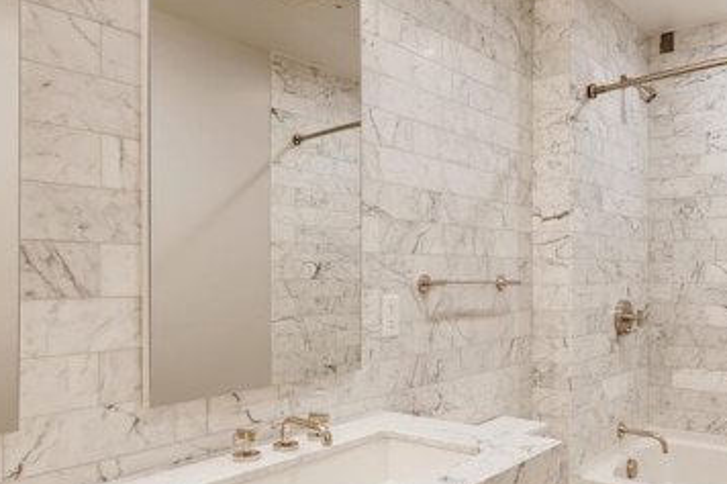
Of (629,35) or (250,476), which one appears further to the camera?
(629,35)

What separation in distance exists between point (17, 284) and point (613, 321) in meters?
2.45

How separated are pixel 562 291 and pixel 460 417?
28.6 inches

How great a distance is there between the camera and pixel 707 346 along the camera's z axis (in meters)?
3.03

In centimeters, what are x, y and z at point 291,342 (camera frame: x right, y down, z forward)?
(-19, 27, 172)

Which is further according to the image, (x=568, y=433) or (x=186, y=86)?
(x=568, y=433)

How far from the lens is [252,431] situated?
149cm

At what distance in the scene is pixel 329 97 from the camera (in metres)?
1.85

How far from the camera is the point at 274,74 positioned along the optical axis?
5.68 ft

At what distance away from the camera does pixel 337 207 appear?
6.12ft

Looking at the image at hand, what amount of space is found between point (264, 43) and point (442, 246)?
897 millimetres

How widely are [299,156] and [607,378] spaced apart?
74.0 inches

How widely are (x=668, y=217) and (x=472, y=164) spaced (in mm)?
1536

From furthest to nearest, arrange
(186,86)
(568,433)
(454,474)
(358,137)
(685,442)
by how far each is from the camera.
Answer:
(685,442) > (568,433) > (358,137) > (186,86) > (454,474)

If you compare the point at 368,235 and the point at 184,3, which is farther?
the point at 368,235

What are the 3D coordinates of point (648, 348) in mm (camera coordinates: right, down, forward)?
(1584, 588, 3212)

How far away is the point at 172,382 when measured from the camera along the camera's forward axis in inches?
57.2

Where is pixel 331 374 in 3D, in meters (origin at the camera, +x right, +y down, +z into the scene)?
(-0.08, 0.39, 1.82)

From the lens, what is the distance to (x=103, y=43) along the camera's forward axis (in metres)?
1.39

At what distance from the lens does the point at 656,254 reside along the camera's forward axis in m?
3.25

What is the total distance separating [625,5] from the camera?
9.80ft

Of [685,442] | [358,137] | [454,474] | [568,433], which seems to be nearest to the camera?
[454,474]

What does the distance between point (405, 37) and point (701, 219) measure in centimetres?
201
